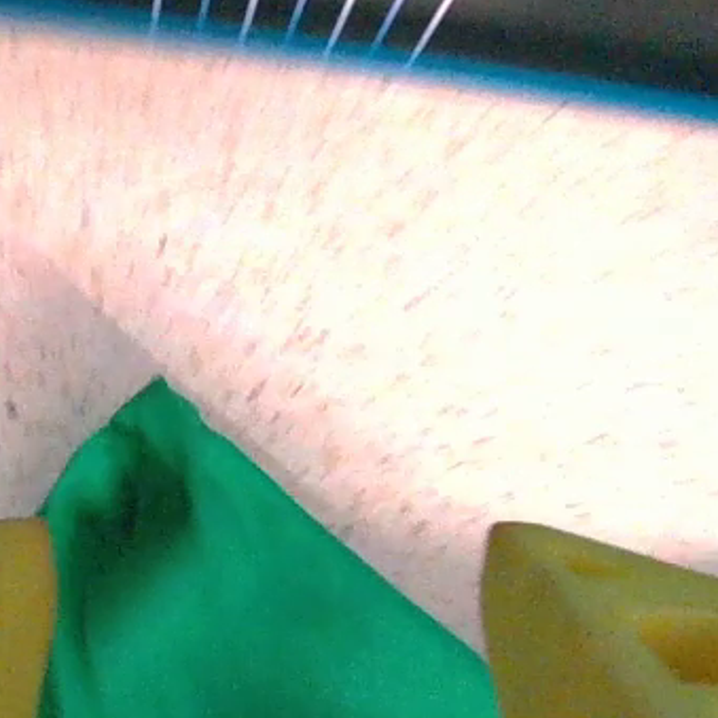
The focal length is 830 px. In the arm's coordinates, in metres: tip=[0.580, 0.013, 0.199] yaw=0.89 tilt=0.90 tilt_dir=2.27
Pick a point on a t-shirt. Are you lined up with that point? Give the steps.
T-shirt: pixel (181, 545)
Spot straight below the gripper: (138, 597)
Gap right in the image ≈ 0.012 m
Gap up in the image ≈ 0.015 m
Image right, in the arm's axes = (cos(yaw), sin(yaw)) = (cos(0.89), sin(0.89)) = (0.629, 0.777)
Image up, in the arm's axes = (-sin(yaw), cos(yaw)) = (-0.777, 0.629)
Move = gap right × image right + gap up × image up = 0.012 × (0.629, 0.777) + 0.015 × (-0.777, 0.629) = (-0.004, 0.019) m
Goal = tip + move = (0.580, 0.013) + (-0.004, 0.019) = (0.576, 0.032) m
Length of the move = √((-0.004)² + 0.019²) = 0.019 m
Lined up (within 0.02 m)? 0.019 < 0.02, so yes
